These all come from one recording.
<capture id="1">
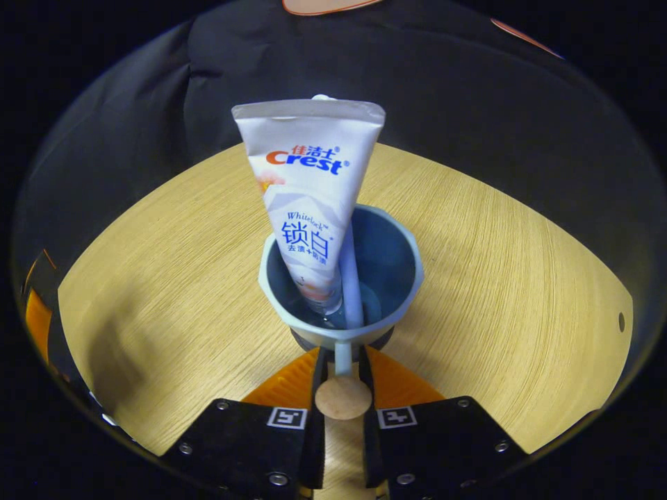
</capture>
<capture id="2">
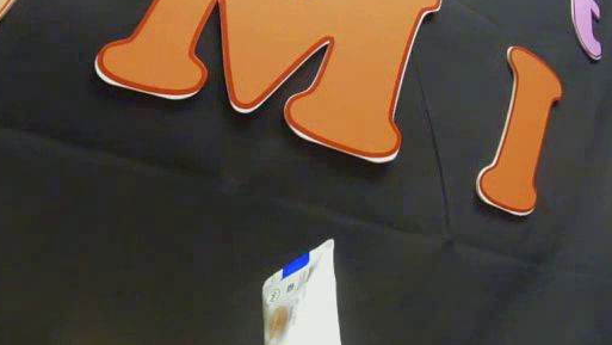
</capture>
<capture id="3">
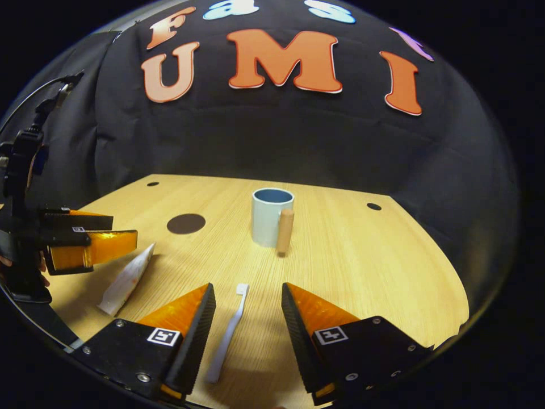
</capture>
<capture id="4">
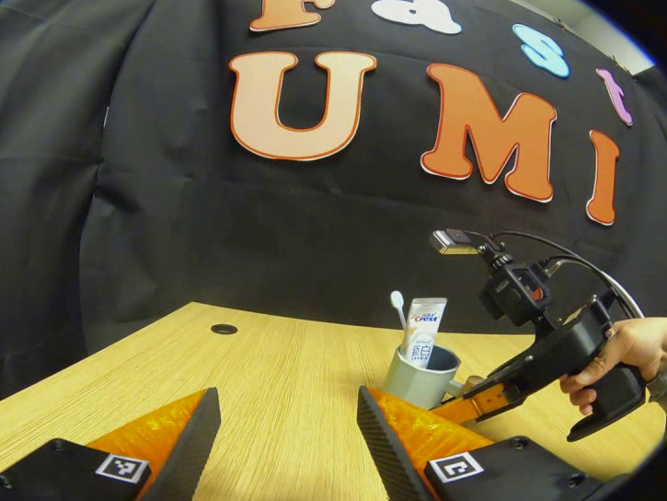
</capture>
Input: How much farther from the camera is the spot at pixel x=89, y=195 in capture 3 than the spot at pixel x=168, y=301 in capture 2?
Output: 13.7 centimeters
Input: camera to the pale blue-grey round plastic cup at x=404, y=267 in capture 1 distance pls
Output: About 14.1 centimeters
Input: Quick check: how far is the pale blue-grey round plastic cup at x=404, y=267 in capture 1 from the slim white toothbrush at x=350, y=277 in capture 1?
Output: About 3.6 centimeters
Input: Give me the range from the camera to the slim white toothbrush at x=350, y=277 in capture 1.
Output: About 13.7 centimeters
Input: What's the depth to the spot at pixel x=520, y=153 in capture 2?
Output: About 55.9 centimeters
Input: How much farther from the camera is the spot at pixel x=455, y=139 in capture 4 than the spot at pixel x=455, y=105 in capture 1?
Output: 36.5 centimeters
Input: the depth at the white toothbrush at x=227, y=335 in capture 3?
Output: About 15.2 centimeters
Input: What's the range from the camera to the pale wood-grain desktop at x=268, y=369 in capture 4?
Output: About 43.1 centimeters
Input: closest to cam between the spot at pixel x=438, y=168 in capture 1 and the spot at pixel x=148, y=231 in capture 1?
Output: The spot at pixel x=148, y=231 in capture 1
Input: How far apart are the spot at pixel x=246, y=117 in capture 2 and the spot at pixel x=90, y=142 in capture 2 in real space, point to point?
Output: About 16.6 centimeters
